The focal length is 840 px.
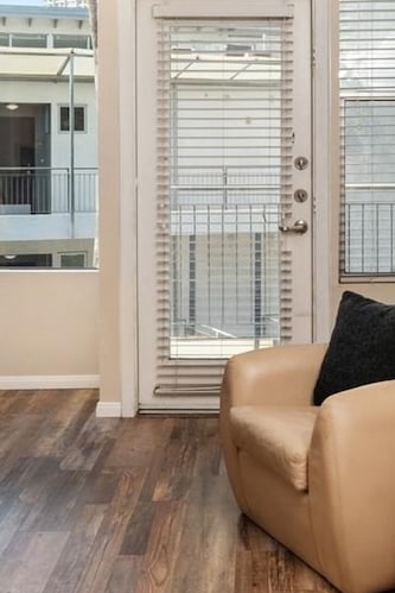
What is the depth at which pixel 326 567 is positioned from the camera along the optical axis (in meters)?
2.43

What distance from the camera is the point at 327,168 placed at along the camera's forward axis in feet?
13.3

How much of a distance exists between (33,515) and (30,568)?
445 mm

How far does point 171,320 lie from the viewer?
168 inches

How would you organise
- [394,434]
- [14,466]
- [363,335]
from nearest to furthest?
1. [394,434]
2. [363,335]
3. [14,466]

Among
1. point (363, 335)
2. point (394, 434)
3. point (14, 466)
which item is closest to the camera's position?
point (394, 434)

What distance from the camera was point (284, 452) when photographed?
2509 mm

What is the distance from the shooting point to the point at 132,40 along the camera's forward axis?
13.4 ft

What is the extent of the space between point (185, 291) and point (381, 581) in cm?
212

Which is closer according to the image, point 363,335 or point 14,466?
point 363,335

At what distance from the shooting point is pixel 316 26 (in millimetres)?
3994

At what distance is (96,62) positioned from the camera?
14.8 ft

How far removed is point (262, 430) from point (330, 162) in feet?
6.02

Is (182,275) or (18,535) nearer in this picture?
(18,535)

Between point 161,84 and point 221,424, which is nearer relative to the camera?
point 221,424

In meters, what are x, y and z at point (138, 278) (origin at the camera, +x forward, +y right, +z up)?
(4.24, -0.29, 0.09)

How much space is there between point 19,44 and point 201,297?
6.32ft

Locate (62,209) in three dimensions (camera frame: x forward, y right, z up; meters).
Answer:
(4.93, -0.78, 0.51)

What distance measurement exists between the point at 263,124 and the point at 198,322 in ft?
3.44

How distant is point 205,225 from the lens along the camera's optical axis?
13.8 feet

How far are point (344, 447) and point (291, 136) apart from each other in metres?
2.14

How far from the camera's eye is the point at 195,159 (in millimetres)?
4157

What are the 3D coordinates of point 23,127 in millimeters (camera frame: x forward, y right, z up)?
(4899, -1011, 983)
